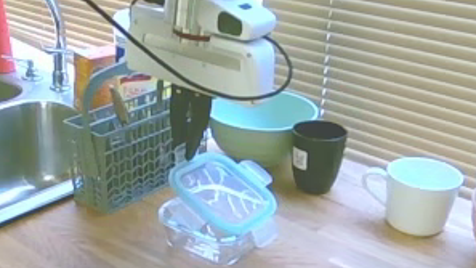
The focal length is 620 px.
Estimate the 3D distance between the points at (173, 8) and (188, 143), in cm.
17.4
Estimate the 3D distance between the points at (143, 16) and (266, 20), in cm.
16.0
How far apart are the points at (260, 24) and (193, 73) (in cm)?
10.6
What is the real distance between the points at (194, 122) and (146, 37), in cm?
12.0
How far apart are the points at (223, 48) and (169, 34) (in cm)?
7.9
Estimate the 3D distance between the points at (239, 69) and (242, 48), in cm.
2.8
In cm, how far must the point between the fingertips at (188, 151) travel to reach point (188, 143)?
2.2
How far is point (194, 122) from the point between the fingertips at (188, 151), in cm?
5.1
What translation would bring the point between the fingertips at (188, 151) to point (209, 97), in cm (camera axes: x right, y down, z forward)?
2.6, -6.0, -6.1
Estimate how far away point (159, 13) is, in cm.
75.6
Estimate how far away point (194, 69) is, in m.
0.744
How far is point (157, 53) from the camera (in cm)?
76.7
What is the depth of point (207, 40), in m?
0.717
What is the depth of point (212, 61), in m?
0.726
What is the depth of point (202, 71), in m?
0.738
